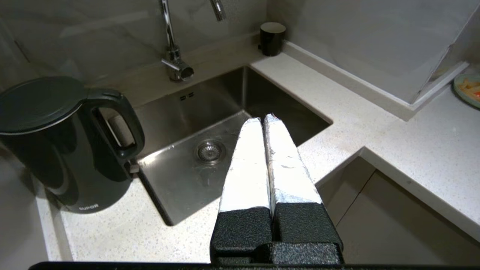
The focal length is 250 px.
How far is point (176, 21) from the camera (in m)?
0.746
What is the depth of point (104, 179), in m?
0.457
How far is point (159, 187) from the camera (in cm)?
77.7
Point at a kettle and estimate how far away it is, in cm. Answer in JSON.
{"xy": [63, 146], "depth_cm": 36.6}
